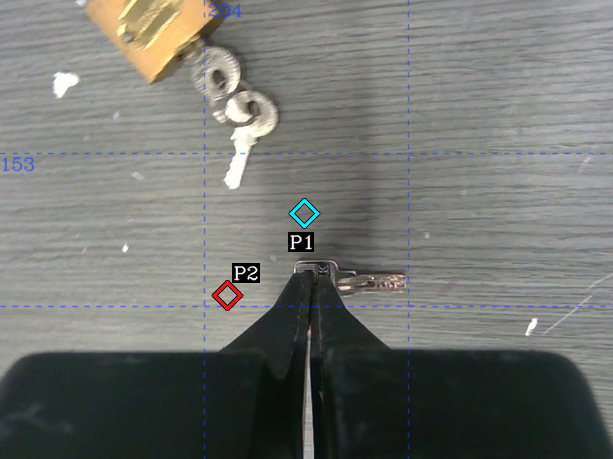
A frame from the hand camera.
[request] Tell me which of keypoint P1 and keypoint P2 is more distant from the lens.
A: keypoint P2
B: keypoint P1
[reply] A
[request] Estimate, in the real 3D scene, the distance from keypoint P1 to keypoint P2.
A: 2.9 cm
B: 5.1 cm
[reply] B
